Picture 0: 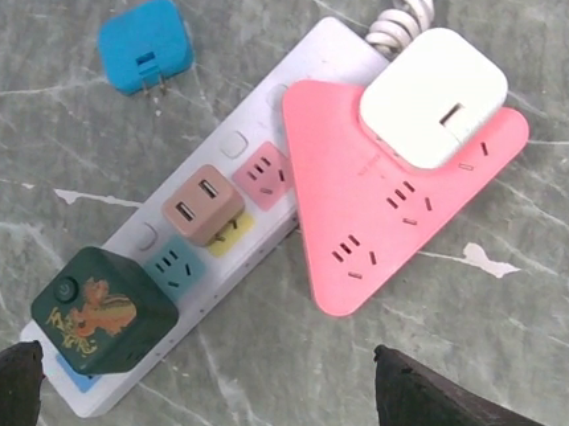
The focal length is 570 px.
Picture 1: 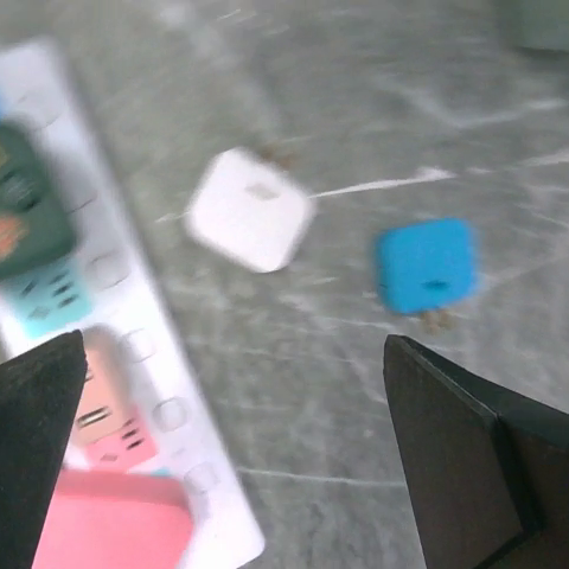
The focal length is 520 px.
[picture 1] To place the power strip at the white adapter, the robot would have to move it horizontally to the right in the image.
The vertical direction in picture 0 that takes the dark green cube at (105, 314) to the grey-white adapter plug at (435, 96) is up.
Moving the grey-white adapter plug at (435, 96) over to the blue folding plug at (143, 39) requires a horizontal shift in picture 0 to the left.
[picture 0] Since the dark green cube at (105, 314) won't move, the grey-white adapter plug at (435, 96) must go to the left in the image to meet it.
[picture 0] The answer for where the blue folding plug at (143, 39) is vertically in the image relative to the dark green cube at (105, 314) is up.
